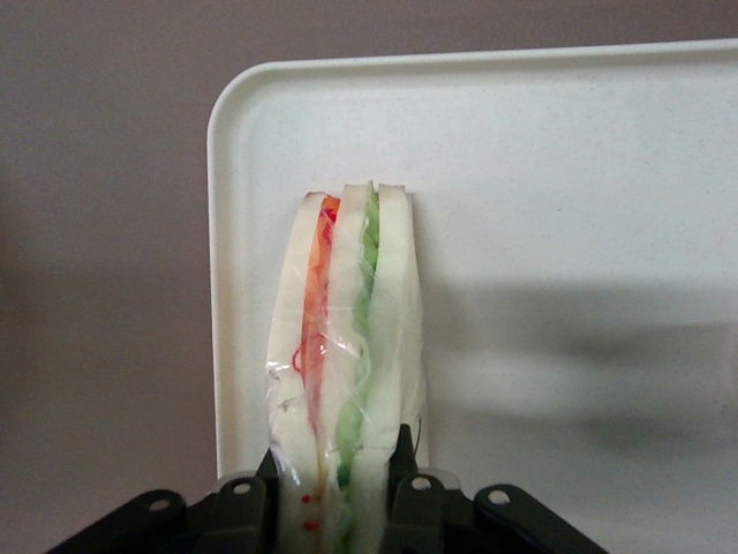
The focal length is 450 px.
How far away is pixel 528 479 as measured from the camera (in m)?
0.202

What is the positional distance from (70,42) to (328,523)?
263 millimetres

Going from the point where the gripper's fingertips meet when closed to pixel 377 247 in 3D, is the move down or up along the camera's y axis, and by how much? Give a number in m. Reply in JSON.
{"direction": "up", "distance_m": 0.065}

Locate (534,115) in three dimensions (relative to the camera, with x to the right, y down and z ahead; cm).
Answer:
(6.6, -6.8, 18.2)

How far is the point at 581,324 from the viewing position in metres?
0.188

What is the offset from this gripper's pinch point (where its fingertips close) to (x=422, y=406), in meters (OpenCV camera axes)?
(0.034, 0.002, 0.033)

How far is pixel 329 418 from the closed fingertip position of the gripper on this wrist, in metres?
0.040

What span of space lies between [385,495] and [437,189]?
0.126 m

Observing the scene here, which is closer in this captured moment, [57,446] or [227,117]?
[227,117]

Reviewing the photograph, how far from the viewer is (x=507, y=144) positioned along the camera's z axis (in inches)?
7.31

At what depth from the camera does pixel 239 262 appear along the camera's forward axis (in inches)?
8.70

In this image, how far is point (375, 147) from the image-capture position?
0.199m

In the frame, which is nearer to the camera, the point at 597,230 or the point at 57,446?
the point at 597,230

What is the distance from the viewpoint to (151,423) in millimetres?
253

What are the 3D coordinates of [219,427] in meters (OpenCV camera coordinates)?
(-0.078, 0.073, 0.227)

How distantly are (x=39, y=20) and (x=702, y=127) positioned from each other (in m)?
0.315

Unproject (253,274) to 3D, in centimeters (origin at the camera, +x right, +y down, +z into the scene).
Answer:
(-5.9, -0.5, 22.1)

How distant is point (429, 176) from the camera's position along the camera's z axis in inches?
7.67

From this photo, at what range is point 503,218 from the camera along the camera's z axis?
190mm

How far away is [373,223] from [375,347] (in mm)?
47

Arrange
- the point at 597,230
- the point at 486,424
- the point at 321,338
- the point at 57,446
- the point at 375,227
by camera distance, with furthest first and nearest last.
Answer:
the point at 57,446
the point at 486,424
the point at 597,230
the point at 375,227
the point at 321,338

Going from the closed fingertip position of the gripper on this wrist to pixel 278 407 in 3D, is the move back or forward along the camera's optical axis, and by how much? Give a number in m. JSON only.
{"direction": "back", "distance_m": 0.036}

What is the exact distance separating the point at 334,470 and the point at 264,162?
0.147 metres

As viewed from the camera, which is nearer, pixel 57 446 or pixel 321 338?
pixel 321 338

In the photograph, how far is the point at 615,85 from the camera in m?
0.173

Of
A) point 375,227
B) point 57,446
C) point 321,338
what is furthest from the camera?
point 57,446

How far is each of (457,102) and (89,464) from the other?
0.948 ft
